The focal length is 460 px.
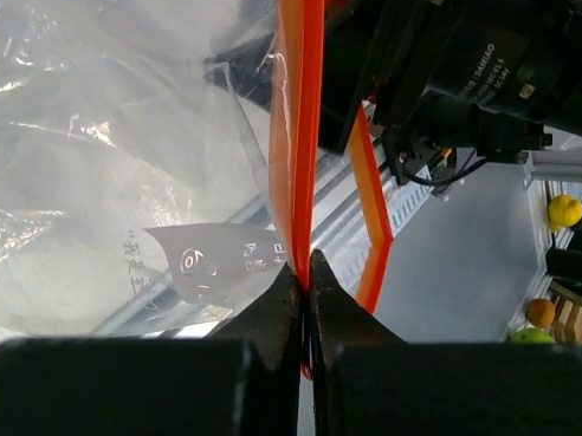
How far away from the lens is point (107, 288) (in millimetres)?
317

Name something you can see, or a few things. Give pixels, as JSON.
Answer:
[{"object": "crinkly film", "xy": [82, 117]}, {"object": "zipper", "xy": [297, 154]}]

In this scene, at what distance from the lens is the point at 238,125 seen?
0.374 metres

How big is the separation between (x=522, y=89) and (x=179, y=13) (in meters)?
0.245

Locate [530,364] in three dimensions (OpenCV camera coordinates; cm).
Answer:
(1.7, 1.1, 3.3)

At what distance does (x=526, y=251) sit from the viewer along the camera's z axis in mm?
868

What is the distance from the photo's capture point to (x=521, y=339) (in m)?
0.851

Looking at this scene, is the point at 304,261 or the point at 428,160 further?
the point at 428,160

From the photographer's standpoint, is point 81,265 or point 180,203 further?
point 180,203

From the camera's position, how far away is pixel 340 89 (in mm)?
205

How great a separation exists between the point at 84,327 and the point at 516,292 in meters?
0.786

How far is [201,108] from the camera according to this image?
1.152 feet

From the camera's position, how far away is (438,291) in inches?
25.17

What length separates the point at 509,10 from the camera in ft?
0.583

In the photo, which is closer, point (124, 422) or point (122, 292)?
point (124, 422)

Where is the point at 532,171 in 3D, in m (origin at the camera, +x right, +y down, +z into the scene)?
(0.456, -0.087, 0.846)

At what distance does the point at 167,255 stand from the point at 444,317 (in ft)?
1.515

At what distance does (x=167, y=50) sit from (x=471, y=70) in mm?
221
